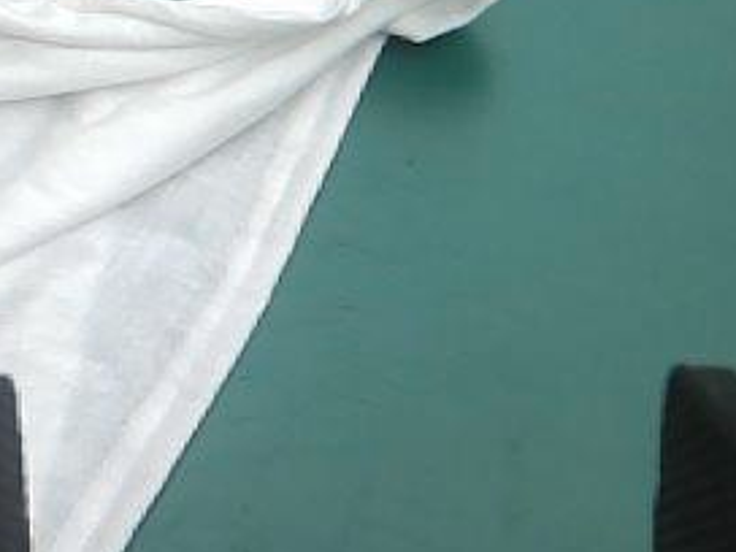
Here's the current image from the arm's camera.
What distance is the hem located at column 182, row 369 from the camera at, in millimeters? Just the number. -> 412
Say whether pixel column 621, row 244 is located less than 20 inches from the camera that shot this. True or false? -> true
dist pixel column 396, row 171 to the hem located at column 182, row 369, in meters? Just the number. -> 0.096
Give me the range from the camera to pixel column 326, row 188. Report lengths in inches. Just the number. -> 17.2
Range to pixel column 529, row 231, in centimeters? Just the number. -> 44.0
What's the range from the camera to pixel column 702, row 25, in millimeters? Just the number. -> 473
